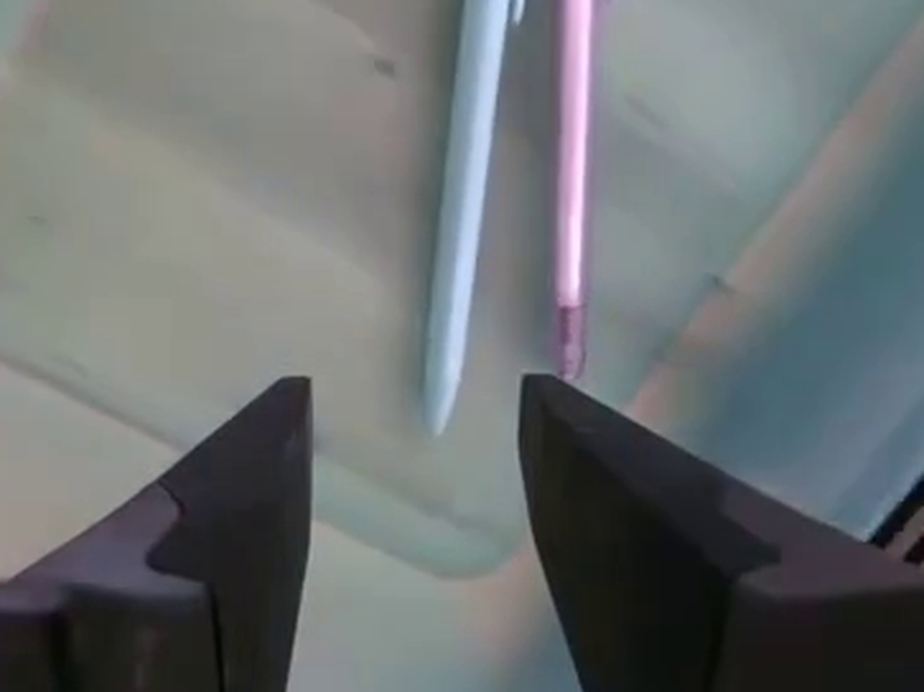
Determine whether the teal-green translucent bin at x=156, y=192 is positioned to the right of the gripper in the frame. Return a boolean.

false

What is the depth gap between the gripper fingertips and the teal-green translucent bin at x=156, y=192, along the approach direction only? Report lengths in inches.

approximately 3.1 inches

